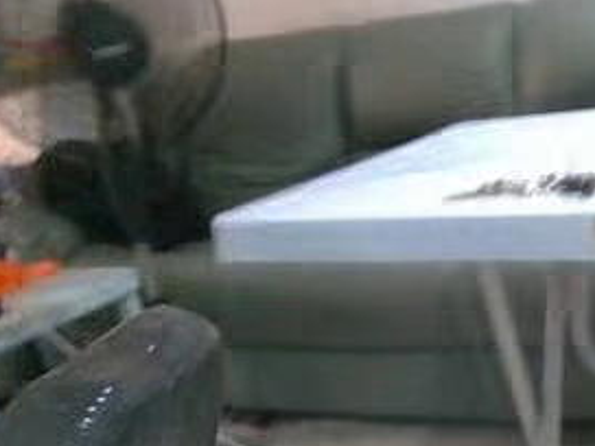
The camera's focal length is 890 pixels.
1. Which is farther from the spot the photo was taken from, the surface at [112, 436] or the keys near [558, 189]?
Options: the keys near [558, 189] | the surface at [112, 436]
the keys near [558, 189]
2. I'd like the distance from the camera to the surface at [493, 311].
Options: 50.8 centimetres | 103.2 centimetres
103.2 centimetres
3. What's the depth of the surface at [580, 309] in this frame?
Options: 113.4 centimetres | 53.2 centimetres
113.4 centimetres
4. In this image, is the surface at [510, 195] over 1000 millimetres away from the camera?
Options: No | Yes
No
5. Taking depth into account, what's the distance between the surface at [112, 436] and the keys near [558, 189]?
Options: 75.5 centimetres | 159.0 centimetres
75.5 centimetres
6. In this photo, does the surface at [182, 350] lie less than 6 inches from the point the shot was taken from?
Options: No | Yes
Yes
